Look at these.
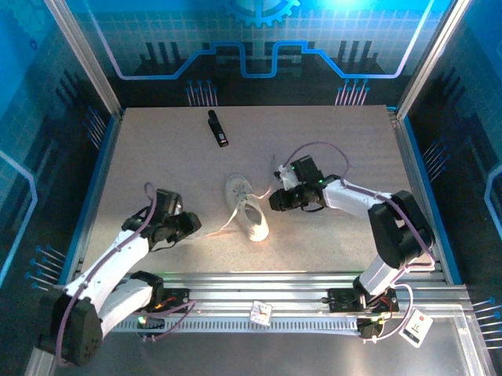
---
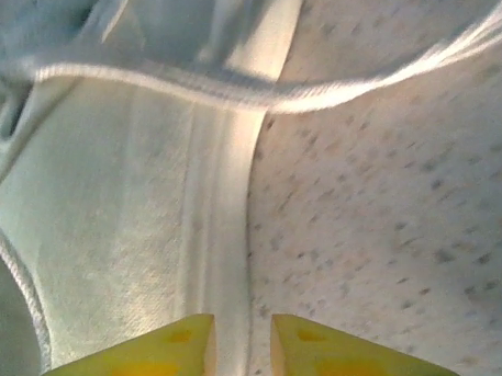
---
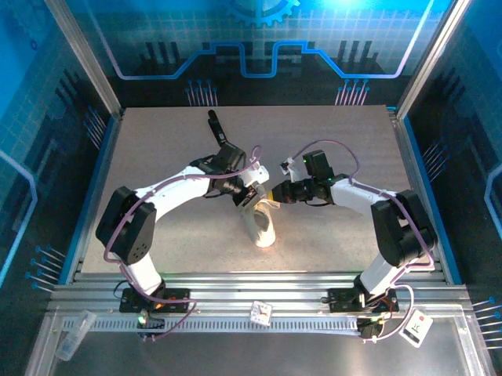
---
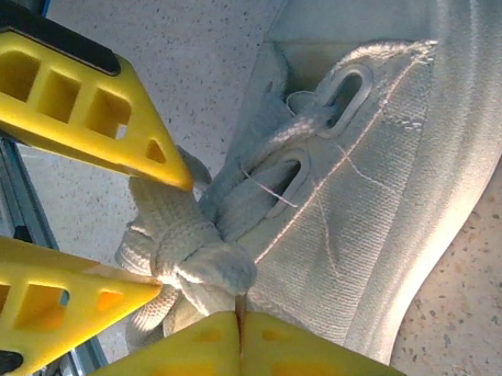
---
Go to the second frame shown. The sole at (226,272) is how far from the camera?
14.6 cm
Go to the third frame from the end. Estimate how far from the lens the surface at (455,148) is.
12.5 cm
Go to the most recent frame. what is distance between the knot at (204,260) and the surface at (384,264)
5.4 cm
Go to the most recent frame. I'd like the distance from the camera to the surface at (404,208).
12.6 cm
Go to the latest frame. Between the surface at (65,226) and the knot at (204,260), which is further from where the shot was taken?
The surface at (65,226)
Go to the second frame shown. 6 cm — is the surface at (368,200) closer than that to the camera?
No
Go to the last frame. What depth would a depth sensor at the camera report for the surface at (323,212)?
12.7 cm
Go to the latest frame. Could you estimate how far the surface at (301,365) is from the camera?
7.2 cm
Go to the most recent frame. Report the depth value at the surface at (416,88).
12.1 cm
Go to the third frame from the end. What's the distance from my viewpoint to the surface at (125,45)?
11.1 cm
